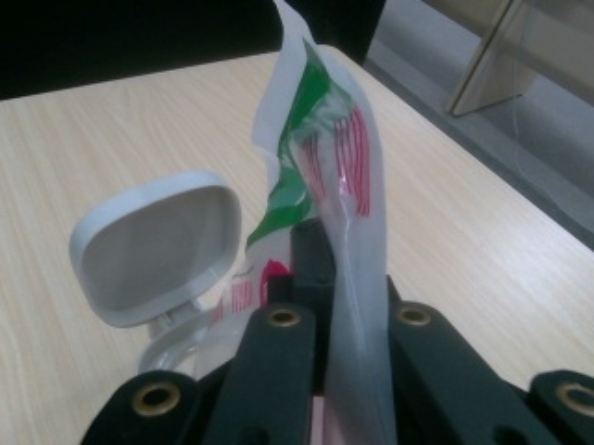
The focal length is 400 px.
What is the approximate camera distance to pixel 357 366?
2.76 inches

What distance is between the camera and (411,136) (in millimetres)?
523

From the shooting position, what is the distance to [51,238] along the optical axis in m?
0.33

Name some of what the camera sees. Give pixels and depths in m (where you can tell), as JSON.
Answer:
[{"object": "lid", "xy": [156, 245], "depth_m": 0.170}, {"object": "bag", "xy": [329, 158]}]

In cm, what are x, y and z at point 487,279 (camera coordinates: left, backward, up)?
(-18.4, -39.5, -5.5)

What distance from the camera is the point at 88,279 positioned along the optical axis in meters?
0.15

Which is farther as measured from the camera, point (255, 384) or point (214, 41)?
point (214, 41)

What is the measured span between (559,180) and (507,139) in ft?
0.84

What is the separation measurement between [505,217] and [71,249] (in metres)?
0.44

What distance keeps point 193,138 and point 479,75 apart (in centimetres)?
149.2

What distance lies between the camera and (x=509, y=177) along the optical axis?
154.4 cm

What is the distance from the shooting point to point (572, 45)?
4.392 ft

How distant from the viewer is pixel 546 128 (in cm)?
181.4

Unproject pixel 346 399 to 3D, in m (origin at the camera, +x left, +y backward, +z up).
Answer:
(-0.009, -0.072, -0.032)

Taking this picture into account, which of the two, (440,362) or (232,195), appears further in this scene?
(232,195)

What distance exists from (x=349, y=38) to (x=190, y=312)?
1276 mm

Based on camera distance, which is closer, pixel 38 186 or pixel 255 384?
pixel 255 384

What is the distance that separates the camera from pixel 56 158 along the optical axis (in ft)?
1.26
